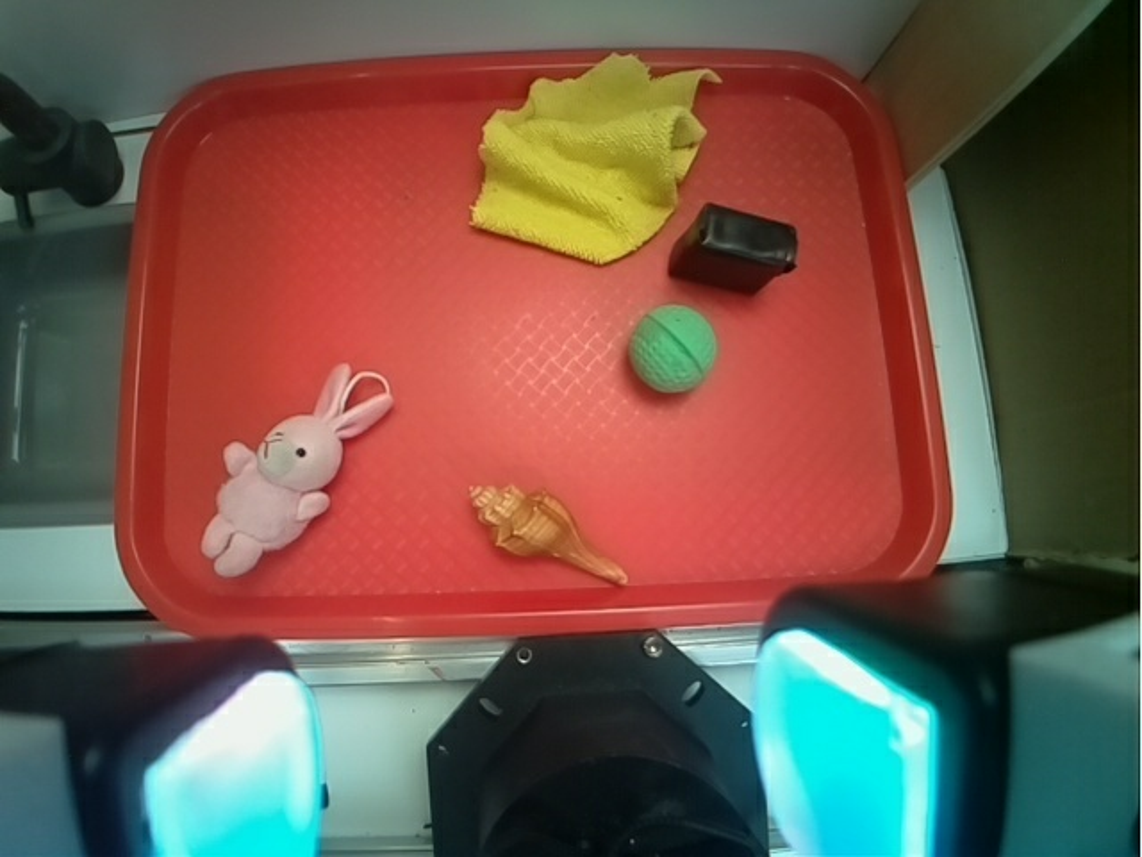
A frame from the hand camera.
1. Could you say which is larger in real life, the teal ball at x=673, y=349 or the yellow cloth at x=589, y=163?
The yellow cloth.
2. Is the black block at x=732, y=247 too wide for a 5 centimeters grip? Write 1 for yes and 0 for no.
0
3. To put the shell at x=545, y=532 at the yellow cloth at x=589, y=163, which way in the frame must it move? Answer with up or down.
Up.
4. Measured against the black block at x=732, y=247, does the bunny at x=282, y=474 sit left or right in the frame?
Left.
5. To place the red tray at x=179, y=215 at the yellow cloth at x=589, y=163, which direction across the image would it travel, left or right?
Right.
6. In the camera's frame, what displacement brings the red tray at x=179, y=215 to where the teal ball at x=673, y=349 is? Give left/right, up/down and forward/back. Measure in cm.
25.5 centimeters right, then 7.8 centimeters down, then 3.1 centimeters back.
